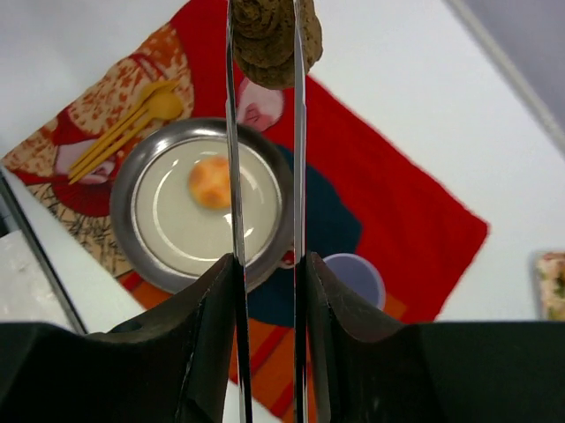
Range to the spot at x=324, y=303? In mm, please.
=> It's 89 millimeters away.
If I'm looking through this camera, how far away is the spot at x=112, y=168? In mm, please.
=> Depth: 441 millimeters.
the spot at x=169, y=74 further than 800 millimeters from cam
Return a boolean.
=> False
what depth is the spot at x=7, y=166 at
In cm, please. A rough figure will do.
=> Depth: 42 centimeters.
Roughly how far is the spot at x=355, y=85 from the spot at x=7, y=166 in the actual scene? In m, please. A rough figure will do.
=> Straight line: 0.47 meters.
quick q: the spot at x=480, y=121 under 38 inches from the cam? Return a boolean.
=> True
